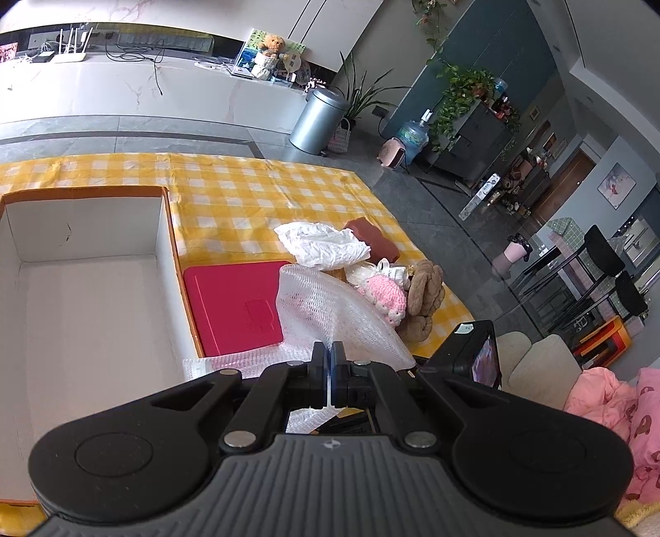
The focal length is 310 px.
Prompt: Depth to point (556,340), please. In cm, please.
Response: Relative to the camera, point (556,340) sits at a depth of 69.7 cm.

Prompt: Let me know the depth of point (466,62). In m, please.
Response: The range from the camera to point (466,62) is 2.173 m.

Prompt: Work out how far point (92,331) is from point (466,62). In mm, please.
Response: Going straight from point (92,331) to point (466,62) covers 3205 mm.

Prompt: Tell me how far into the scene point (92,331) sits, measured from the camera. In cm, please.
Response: Point (92,331) sits 25.4 cm from the camera.

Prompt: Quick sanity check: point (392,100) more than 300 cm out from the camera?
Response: No

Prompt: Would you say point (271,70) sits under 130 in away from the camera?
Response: Yes

